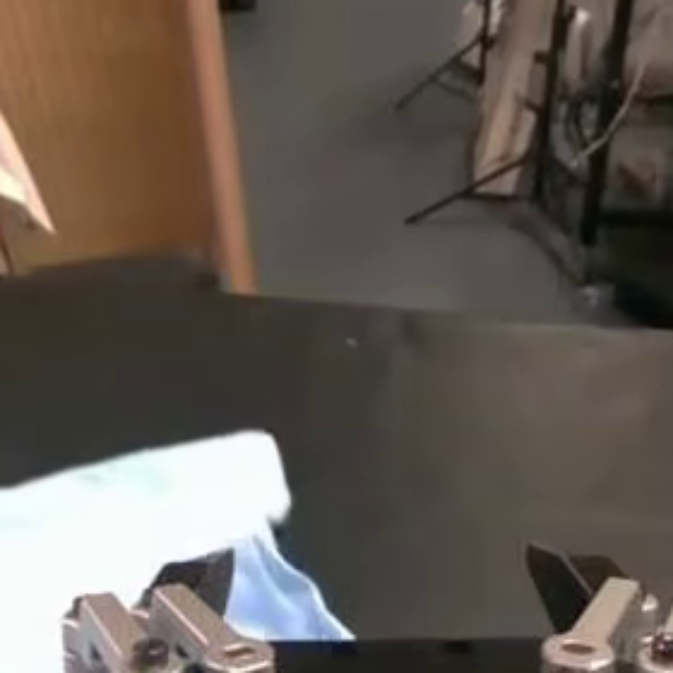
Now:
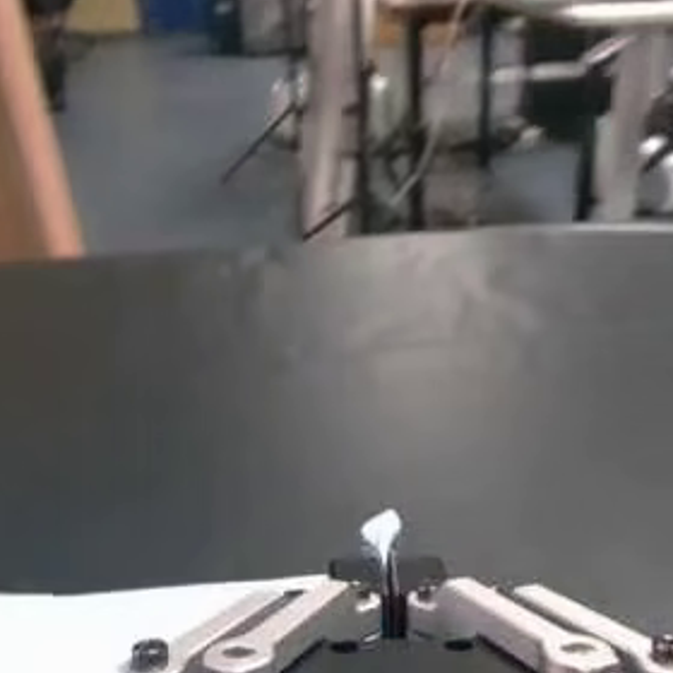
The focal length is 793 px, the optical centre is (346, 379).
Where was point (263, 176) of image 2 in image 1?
[438, 108]
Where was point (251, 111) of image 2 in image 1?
[437, 32]
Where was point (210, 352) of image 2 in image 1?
[313, 468]
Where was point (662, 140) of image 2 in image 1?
out of view
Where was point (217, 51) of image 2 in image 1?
out of view
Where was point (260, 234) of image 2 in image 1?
[427, 172]
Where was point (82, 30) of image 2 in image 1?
out of view
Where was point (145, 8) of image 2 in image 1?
out of view
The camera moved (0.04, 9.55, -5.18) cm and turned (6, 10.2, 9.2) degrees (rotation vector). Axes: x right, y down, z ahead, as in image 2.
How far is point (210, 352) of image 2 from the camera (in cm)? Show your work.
Same point in image 1: (313, 468)
Lens distortion: small
With the camera's turn undone = (313, 468) rotated by (-6, -10.2, -9.2) degrees = (190, 572)
Parallax in y = 572 - 352 = 220 px
Pixels from centre = 572 - 379 = 193 px
Depth = (focal length · move down - pixels from centre · move ahead) / parallax = (793 · 9.55 - 193 · (-5.18)) / 220 = (7573.15 - (-999.74)) / 220 = 8572.89 / 220 = 39.0 cm
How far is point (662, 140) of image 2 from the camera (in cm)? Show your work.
Same point in image 1: out of view, so can't triangulate
Depth by eye ≈ 174.0 cm
